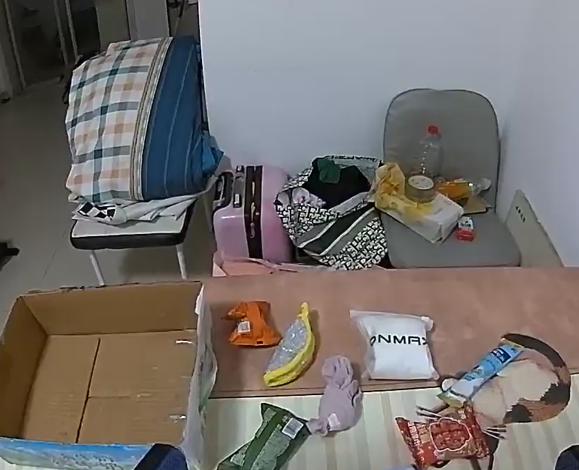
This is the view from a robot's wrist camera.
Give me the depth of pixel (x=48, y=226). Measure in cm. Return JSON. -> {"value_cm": 217.6}
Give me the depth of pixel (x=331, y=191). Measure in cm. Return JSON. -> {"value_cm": 141.5}
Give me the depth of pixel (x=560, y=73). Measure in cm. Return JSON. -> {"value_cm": 96.2}
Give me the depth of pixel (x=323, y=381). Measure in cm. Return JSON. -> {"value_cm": 61.0}
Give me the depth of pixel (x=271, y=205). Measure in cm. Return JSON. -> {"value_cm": 130.4}
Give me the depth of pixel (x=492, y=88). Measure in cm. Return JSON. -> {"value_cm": 126.4}
